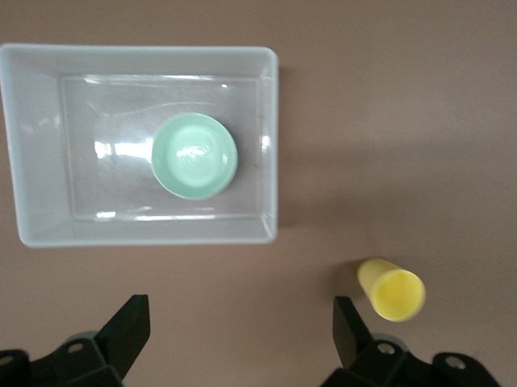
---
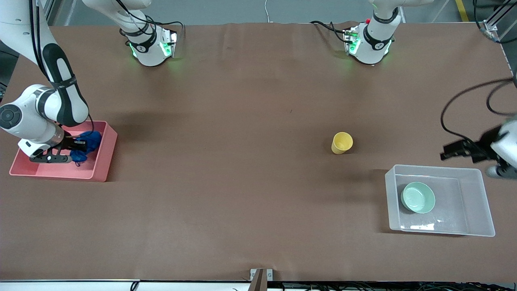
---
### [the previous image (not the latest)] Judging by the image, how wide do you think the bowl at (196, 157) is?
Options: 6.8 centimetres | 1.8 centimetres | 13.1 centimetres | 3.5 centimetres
13.1 centimetres

